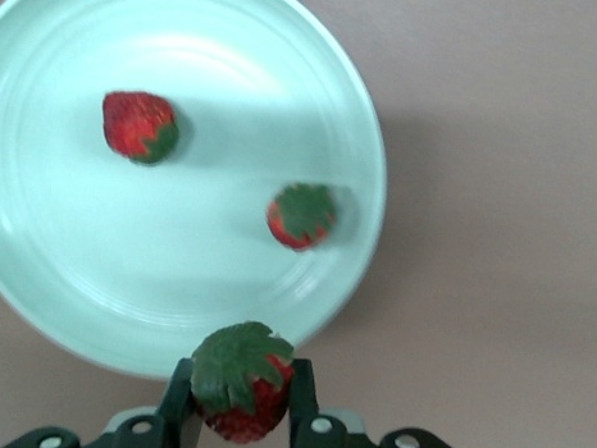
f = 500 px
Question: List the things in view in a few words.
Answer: strawberries, a plate, a gripper

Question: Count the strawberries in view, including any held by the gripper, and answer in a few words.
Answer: three strawberries

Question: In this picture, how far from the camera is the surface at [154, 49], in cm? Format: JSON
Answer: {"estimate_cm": 22.0}

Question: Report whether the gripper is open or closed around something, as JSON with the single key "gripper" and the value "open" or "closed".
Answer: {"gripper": "closed"}

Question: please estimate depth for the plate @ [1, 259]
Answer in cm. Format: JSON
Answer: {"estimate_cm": 23.6}

